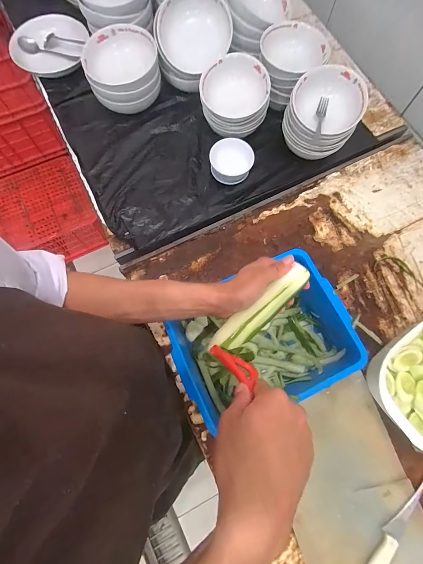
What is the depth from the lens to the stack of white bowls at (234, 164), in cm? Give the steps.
Edge pixels: (231, 137), (231, 185)
Real size across the line of sight ~ 11.1 cm
Apparent size = 185 - 137 = 48 px
Focal length ~ 290 px
Distance from the camera = focal length * real size / apparent size = 290 * 11.1 / 48 = 67.1 cm
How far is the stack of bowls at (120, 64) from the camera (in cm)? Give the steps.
Edge pixels: (120, 23), (120, 113)
Real size across the line of sight ~ 22.2 cm
Apparent size = 113 - 23 = 90 px
Distance from the camera = focal length * real size / apparent size = 290 * 22.2 / 90 = 71.5 cm
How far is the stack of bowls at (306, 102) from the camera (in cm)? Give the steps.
Edge pixels: (325, 64), (325, 157)
Real size across the line of sight ~ 21.2 cm
Apparent size = 157 - 64 = 93 px
Distance from the camera = focal length * real size / apparent size = 290 * 21.2 / 93 = 66.1 cm
